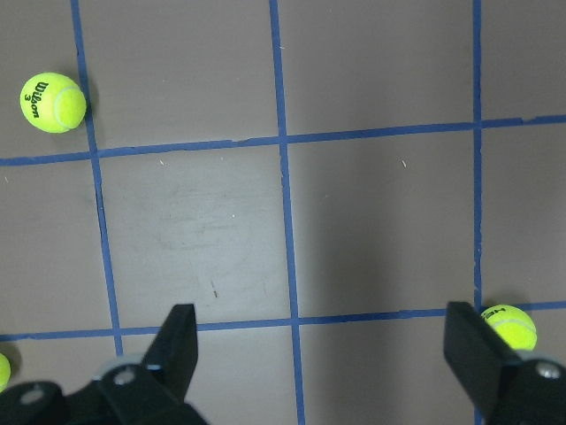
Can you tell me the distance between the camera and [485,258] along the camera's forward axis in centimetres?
53.3

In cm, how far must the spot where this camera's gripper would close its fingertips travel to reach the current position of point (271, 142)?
38.2

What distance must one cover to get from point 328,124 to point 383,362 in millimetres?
324

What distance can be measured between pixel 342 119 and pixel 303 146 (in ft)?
0.192

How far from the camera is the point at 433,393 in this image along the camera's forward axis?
22.09 inches

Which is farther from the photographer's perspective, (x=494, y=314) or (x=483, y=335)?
(x=494, y=314)

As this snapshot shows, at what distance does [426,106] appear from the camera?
0.509 meters

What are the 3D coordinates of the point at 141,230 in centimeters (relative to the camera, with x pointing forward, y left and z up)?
(53.8, 19.4, -2.6)

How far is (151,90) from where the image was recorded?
51.3 cm

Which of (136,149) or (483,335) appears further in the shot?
(136,149)

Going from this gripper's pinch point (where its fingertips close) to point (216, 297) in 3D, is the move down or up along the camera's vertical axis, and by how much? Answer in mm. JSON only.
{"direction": "down", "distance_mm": 76}

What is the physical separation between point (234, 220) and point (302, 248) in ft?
0.309

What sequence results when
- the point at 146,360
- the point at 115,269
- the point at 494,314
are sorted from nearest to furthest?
1. the point at 146,360
2. the point at 494,314
3. the point at 115,269

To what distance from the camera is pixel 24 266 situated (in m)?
0.548

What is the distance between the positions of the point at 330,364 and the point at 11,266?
0.445m

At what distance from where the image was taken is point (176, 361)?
0.120 m

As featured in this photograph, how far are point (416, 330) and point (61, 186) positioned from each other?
19.72 inches

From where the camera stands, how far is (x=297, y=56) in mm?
503

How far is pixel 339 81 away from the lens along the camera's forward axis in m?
0.507

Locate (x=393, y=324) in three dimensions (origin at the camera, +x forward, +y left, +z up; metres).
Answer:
(0.549, -0.137, -0.151)

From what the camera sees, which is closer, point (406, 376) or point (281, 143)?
point (281, 143)

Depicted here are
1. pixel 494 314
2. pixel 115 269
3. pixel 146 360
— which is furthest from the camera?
pixel 115 269

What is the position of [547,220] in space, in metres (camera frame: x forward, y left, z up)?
(0.525, -0.328, -0.012)

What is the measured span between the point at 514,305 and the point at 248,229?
362 millimetres

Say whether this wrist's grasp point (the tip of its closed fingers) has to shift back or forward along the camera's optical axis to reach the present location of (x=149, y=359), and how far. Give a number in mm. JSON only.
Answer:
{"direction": "back", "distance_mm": 49}

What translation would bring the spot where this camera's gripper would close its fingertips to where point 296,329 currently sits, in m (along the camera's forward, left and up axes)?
(0.393, 0.003, -0.120)

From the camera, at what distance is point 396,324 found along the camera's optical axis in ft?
1.800
